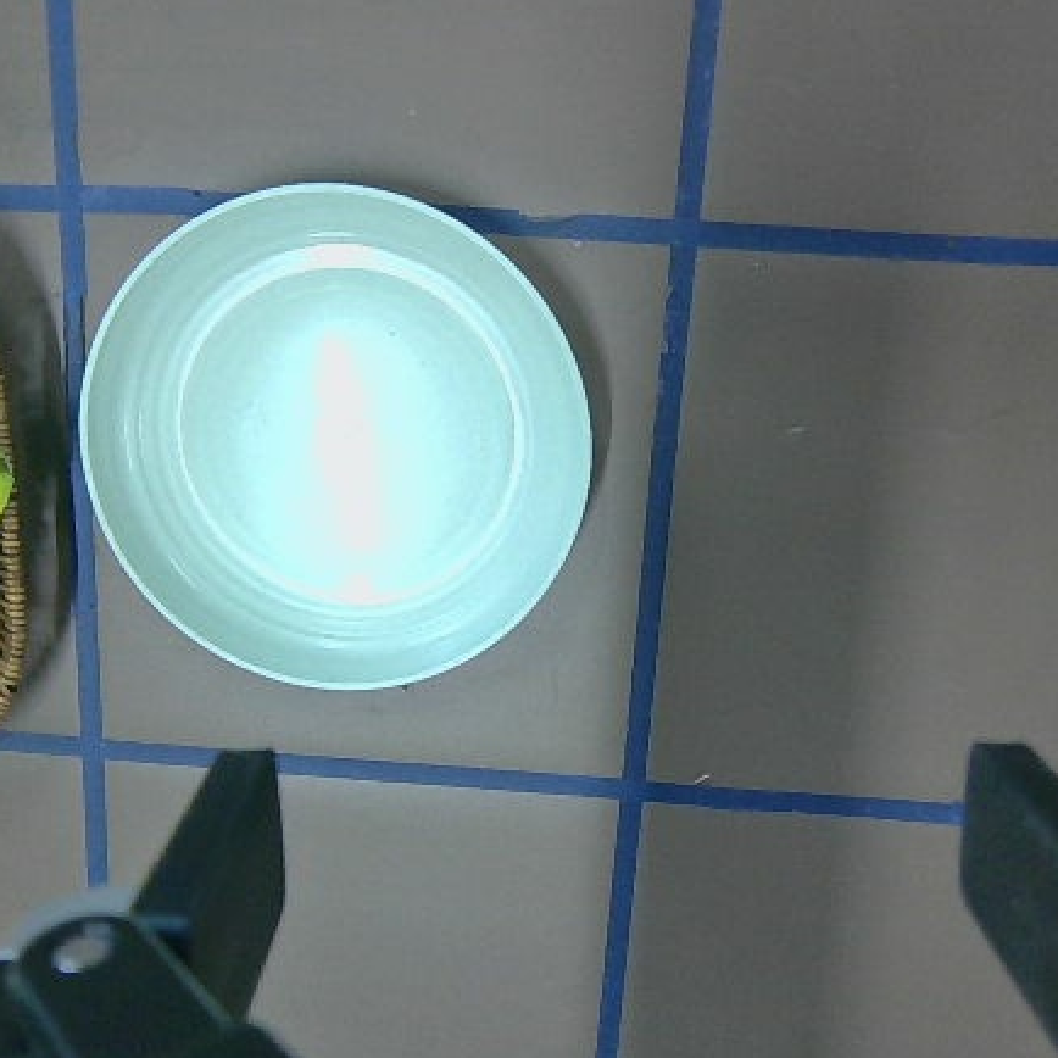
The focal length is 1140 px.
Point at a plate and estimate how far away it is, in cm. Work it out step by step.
Pixel: (337, 413)
Edge pixels: (81, 436), (588, 436)
Apparent span = 588 − 81 = 507 px
True span ≈ 19.4 cm
Depth = focal length × true span ÷ apparent span = 1140 × 19.4 ÷ 507 = 43.6 cm
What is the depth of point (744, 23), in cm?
41.1
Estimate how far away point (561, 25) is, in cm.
41.5
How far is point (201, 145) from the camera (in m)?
0.432
